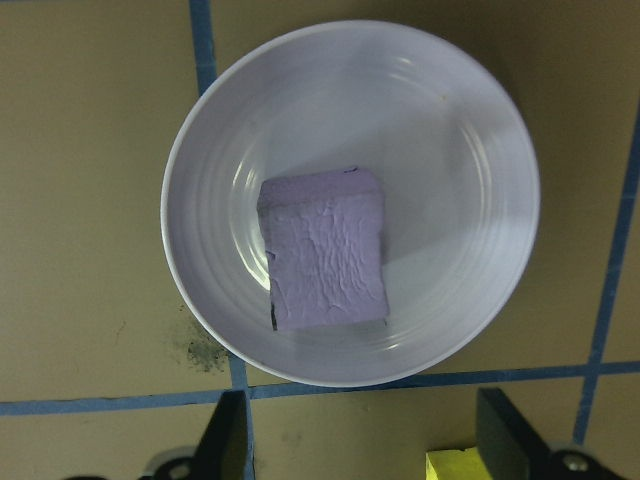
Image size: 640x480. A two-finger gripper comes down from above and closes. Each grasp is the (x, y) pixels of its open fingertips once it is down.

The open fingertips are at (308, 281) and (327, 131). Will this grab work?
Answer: No

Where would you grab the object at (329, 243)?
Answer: [[248, 250], [392, 235]]

